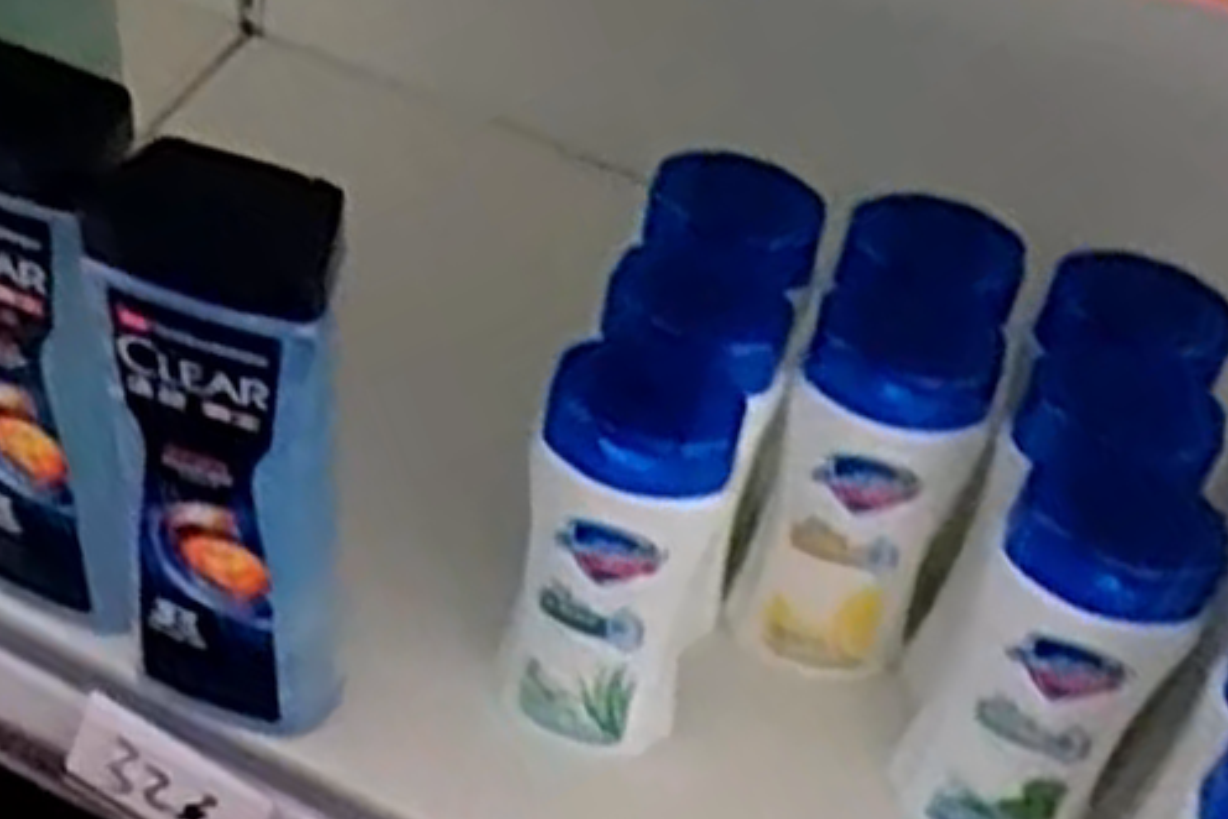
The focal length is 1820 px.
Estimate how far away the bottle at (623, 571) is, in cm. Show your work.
Endpoints: (652, 344), (582, 750)
Physical size ≈ 12.4 cm
Size in the image = sqrt((652 - 582)^2 + (750 - 344)^2) = 412 px
Distance from the camera = focal length * physical size / size in the image = 1820 * 12.4 / 412 = 54.8 cm
